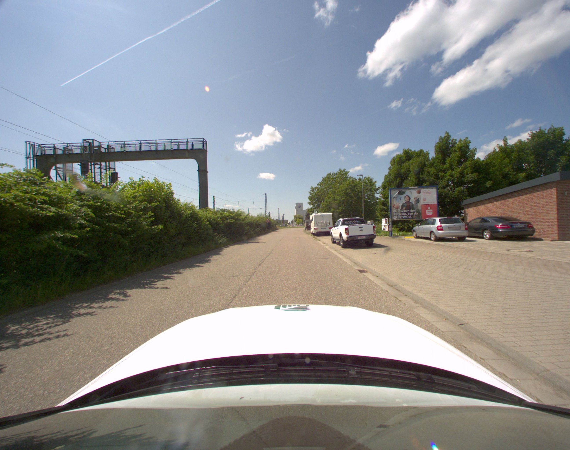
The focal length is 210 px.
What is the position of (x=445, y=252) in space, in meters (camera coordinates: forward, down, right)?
(8.78, 1.18, 6.45)

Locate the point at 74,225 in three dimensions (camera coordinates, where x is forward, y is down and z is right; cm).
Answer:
(498, 4, -500)

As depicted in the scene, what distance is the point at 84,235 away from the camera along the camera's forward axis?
202 inches

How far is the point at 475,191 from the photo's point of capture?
18738 millimetres

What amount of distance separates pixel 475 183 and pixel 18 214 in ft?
86.1

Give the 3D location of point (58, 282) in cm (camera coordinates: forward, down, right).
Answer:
(480, 132, -519)

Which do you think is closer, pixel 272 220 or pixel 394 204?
pixel 394 204

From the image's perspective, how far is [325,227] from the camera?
83.8 ft

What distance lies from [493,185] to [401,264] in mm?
19744

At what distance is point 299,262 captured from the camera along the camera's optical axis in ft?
28.5

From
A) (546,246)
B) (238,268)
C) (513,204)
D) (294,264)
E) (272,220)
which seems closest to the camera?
(238,268)

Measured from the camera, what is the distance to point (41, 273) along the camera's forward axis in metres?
4.74

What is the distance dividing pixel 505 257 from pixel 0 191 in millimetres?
13456

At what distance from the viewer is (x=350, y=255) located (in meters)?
9.94

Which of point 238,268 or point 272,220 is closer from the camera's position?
point 238,268

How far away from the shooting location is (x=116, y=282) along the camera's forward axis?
5.67 m

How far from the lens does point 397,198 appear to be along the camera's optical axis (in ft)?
60.8

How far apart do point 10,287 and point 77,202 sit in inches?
79.0

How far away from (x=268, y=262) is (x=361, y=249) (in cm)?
551

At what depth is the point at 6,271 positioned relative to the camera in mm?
4269

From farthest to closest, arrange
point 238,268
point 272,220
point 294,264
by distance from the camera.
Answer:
point 272,220, point 294,264, point 238,268

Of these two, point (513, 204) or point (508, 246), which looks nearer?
point (508, 246)

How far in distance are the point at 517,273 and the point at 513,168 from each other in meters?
23.3
